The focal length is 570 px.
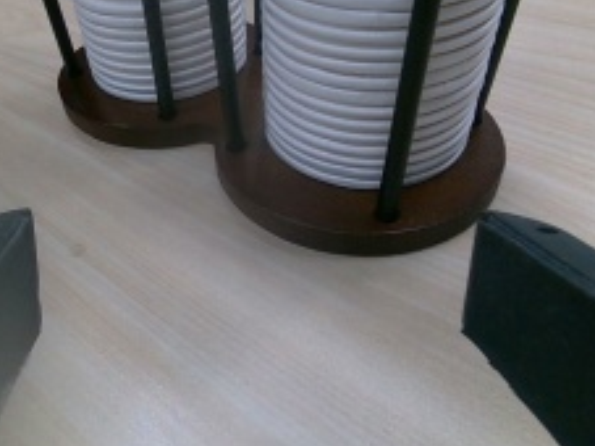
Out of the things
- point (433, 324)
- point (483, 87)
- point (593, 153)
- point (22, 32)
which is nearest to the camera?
point (433, 324)

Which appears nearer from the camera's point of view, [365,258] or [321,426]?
[321,426]

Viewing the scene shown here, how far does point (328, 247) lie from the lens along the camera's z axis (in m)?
0.19

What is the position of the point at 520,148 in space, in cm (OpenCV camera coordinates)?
(8.5, -2.9, 23.7)

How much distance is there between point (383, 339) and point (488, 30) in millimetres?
97

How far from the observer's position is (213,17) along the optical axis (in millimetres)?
179

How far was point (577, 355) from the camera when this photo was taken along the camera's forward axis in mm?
82

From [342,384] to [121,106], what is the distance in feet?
0.50

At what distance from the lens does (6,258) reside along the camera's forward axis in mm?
79

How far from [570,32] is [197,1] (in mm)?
189

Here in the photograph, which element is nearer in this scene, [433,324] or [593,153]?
[433,324]

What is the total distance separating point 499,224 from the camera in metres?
0.10

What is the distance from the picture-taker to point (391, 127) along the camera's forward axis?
0.17 metres

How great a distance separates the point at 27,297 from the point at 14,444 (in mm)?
81

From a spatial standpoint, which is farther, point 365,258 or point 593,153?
point 593,153

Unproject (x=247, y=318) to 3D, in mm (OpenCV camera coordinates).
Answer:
(-16, 30, 177)

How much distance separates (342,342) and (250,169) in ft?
0.24

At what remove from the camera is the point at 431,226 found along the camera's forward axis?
192 millimetres

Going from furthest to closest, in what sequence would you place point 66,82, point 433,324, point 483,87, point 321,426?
point 66,82 → point 483,87 → point 433,324 → point 321,426

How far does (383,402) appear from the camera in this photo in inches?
6.27

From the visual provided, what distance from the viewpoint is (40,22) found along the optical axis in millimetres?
327

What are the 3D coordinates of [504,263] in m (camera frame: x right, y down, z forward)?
(0.031, 0.006, 0.095)

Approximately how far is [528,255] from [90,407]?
0.12m
